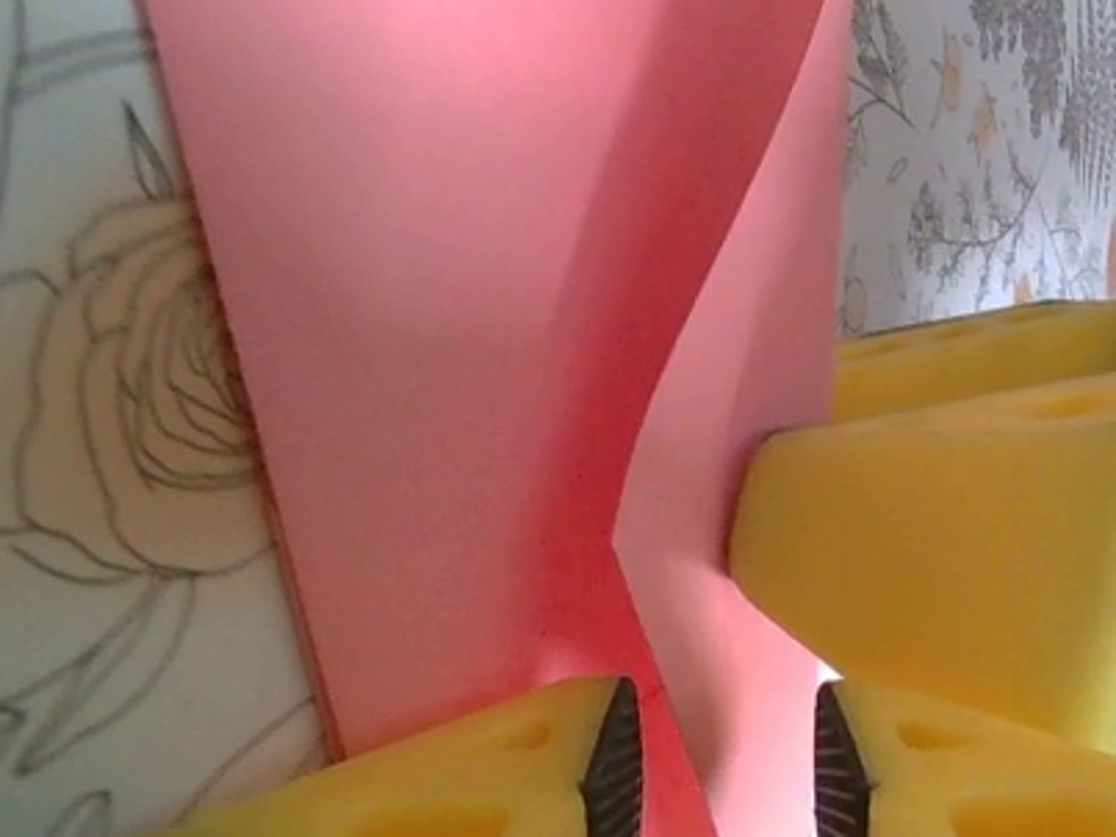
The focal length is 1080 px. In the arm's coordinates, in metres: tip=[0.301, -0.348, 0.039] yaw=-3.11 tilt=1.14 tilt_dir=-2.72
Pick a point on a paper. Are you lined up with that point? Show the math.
Paper: pixel (450, 139)
Going straight down, the gripper lands at: (573, 692)
Error right in the image ≈ -0.010 m
Error up in the image ≈ 0.051 m
Image right, in the arm's axes = (cos(yaw), sin(yaw)) = (cos(-3.11), sin(-3.11)) = (-1.000, -0.032)
Image up, in the arm's axes = (-sin(yaw), cos(yaw)) = (0.032, -1.000)
Move = error right × image right + error up × image up = -0.010 × (-1.000, -0.032) + 0.051 × (0.032, -1.000) = (0.012, -0.051) m
New position = tip + move = (0.301, -0.348) + (0.012, -0.051) = (0.313, -0.399) m
Distance to move = √(0.012² + (-0.051)²) = 0.052 m
Lined up (within 0.02 m)? 0.052 ≥ 0.02, so no
